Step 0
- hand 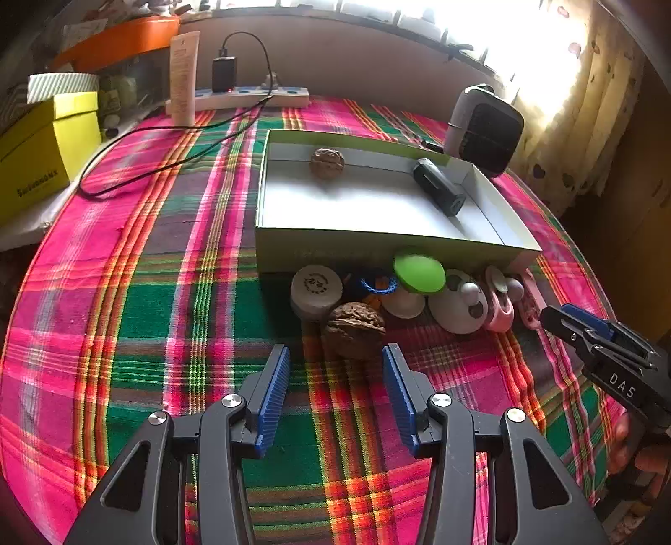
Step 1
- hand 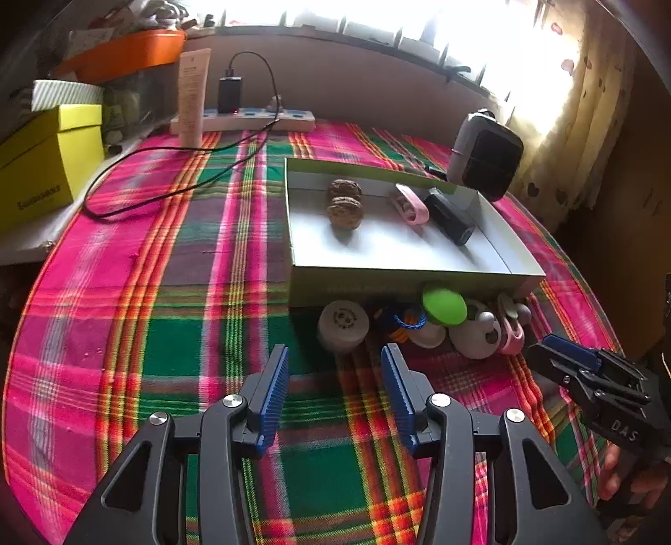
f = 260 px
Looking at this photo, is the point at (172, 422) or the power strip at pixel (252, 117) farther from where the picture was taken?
the power strip at pixel (252, 117)
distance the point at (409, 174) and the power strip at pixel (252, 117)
28.2 cm
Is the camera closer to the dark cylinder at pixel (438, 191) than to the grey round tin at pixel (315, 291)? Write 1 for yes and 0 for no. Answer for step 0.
0
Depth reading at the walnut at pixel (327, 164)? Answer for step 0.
20.8 cm
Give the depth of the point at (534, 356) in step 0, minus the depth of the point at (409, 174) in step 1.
-9.8 cm
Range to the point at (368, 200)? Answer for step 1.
25.8 cm
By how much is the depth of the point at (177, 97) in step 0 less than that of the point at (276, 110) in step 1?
12.8 cm
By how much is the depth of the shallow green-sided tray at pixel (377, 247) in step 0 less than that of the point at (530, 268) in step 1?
6.7 cm
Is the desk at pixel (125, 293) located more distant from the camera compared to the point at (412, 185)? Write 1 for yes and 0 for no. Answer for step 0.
0
